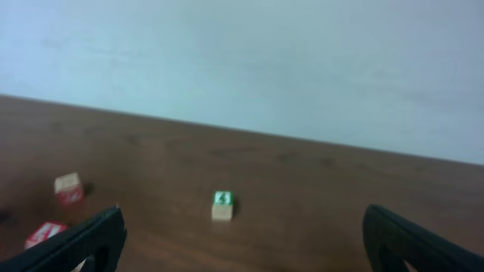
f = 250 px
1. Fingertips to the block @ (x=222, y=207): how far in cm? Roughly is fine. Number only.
28
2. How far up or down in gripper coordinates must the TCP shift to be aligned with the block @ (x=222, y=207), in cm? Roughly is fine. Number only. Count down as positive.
18
